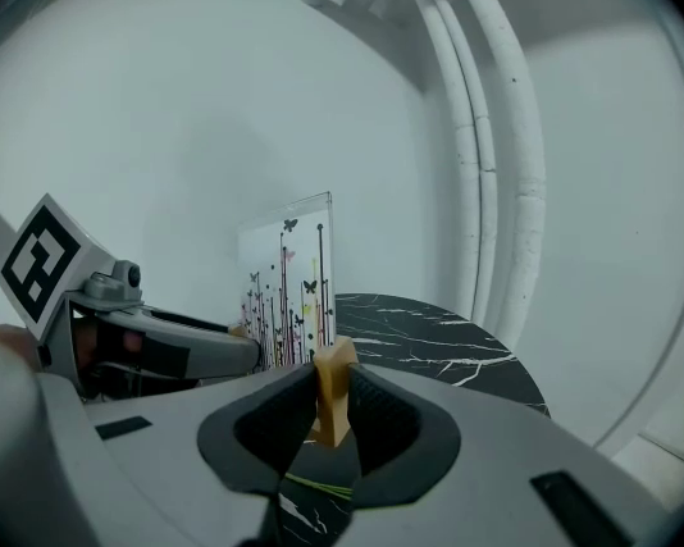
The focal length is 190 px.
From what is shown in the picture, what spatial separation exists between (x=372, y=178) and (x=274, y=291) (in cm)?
69.9

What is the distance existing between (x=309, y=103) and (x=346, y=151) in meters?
0.216

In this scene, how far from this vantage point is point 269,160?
53.2 centimetres

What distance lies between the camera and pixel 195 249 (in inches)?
19.59

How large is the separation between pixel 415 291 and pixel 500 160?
0.651 metres

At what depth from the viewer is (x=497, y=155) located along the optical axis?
1.365 ft

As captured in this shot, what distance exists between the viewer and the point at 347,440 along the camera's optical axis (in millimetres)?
224

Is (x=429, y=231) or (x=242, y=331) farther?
(x=429, y=231)

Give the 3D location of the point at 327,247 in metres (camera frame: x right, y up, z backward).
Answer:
(-0.009, 0.015, -0.113)

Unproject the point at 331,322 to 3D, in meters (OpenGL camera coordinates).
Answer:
(-0.006, -0.028, -0.107)

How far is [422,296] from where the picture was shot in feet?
3.109

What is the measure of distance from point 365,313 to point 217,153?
64.9cm

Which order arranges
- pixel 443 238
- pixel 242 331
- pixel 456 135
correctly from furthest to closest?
pixel 443 238 > pixel 456 135 > pixel 242 331

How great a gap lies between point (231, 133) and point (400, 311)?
728 millimetres

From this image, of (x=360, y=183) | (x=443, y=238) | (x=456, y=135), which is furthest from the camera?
(x=443, y=238)

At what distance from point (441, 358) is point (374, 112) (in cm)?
85.2

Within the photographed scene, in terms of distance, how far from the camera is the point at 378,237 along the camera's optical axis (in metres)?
0.759

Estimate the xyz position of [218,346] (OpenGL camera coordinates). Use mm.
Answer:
(-75, -45, -101)

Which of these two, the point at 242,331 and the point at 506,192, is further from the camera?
the point at 506,192

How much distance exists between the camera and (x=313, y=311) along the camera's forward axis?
105 millimetres

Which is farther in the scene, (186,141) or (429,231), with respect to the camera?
(429,231)

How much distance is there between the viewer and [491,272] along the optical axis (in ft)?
1.749

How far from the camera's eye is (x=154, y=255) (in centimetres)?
44.0
